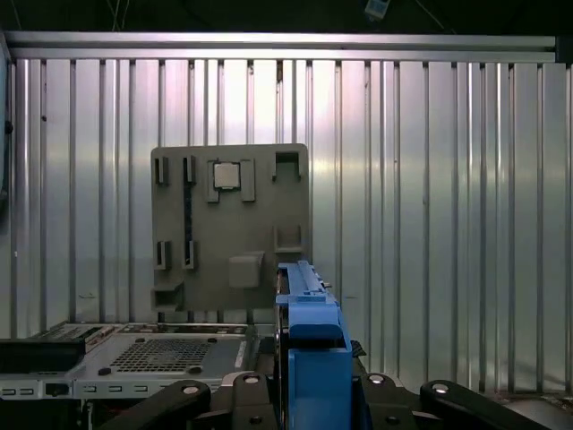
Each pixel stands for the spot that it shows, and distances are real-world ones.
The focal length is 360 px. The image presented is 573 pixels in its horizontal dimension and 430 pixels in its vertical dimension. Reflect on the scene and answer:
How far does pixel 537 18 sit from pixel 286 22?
94.1cm

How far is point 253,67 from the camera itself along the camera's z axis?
483 millimetres

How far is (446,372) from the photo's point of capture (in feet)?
1.584

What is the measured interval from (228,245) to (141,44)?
0.298 m

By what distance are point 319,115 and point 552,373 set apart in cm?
47.8

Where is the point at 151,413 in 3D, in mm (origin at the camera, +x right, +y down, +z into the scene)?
(-35, 52, 94)

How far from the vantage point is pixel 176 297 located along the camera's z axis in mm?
450

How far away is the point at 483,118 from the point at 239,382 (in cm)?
51.1

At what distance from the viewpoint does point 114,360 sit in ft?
1.126

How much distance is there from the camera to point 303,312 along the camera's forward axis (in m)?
0.127

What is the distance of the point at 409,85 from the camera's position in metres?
0.485

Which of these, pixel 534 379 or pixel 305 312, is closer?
pixel 305 312

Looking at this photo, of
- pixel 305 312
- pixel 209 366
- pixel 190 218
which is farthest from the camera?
pixel 190 218

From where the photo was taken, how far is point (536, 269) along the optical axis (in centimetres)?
48.5

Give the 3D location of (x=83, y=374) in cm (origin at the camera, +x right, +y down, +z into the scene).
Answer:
(-17.9, 13.8, 31.4)

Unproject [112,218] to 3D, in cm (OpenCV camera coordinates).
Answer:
(-23.2, -0.1, 47.7)

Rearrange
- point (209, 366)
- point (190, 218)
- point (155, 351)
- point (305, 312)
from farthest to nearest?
point (190, 218) → point (155, 351) → point (209, 366) → point (305, 312)

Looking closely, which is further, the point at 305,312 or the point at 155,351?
the point at 155,351

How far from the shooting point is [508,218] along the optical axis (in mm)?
486

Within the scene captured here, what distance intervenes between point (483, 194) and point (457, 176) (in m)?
0.045

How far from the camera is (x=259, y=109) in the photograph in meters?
0.481

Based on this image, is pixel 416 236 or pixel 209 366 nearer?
pixel 209 366

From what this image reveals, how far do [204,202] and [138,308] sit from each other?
16.9 cm
